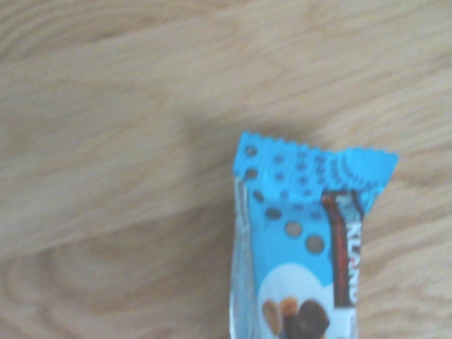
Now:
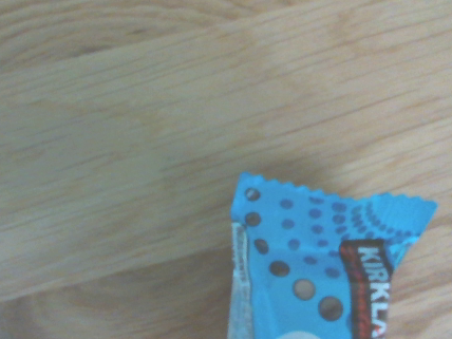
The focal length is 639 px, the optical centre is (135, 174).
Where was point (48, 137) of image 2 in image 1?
[76, 110]
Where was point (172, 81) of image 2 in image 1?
[179, 62]
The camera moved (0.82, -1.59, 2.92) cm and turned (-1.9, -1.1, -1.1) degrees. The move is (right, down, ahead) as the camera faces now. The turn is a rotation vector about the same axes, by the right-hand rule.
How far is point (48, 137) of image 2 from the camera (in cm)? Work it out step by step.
Match in image 1: (76, 110)
Lens distortion: small
Corrected for the turn = (76, 110) rotated by (1.9, 1.1, 1.1) degrees = (90, 88)
Shift in y = 88 - 137 = -49 px
Pixels from centre = 88 - 174 = -86 px
Depth = (focal length × move down - pixels from centre × move ahead) / shift = (639 × (-1.59) - (-86) × 2.92) / (-49) = (-1016.01 - (-251.12)) / (-49) = -764.89 / (-49) = 15.6 cm
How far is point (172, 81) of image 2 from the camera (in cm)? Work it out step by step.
Match in image 1: (179, 62)
Lens distortion: small
Corrected for the turn = (179, 62) rotated by (1.9, 1.1, 1.1) degrees = (194, 41)
Shift in y = 41 - 81 = -40 px
Pixels from centre = 41 - 174 = -133 px
Depth = (focal length × move down - pixels from centre × move ahead) / shift = (639 × (-1.59) - (-133) × 2.92) / (-40) = (-1016.01 - (-388.36)) / (-40) = -627.65 / (-40) = 15.7 cm
